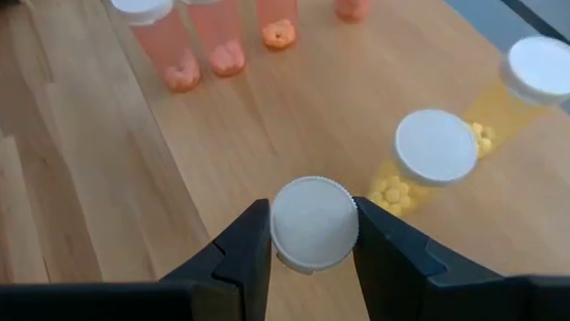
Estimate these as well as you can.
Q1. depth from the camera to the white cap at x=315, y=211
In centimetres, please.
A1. 9.5 centimetres

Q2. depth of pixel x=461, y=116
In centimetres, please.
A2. 18.3 centimetres

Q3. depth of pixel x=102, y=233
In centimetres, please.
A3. 30.9 centimetres

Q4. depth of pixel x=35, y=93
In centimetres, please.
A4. 37.4 centimetres

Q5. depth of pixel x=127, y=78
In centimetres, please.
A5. 37.9 centimetres

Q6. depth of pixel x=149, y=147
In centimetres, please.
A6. 34.4 centimetres

